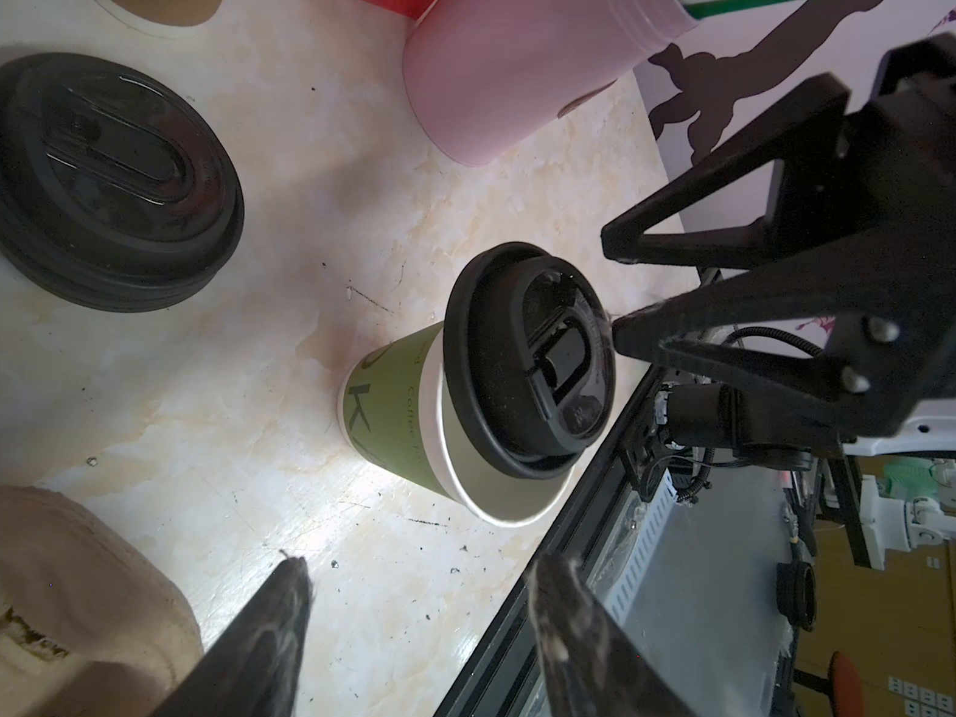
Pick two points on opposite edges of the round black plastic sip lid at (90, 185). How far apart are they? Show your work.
True size ≈ 8.6 cm
Opposite edges: (13, 263), (180, 97)
Size in pixels = √((180 − 13)² + (263 − 97)²) = 235 px
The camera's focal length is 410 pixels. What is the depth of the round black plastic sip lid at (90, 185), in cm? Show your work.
Depth = focal length × true size / size in pixels = 410 × 8.6 / 235 = 15.0 cm
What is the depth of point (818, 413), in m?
0.130
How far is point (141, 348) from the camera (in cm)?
18.3
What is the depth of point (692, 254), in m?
0.170
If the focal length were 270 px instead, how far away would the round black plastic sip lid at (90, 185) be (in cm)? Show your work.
Depth = focal length × true size / size in pixels = 270 × 8.6 / 235 = 9.9 cm
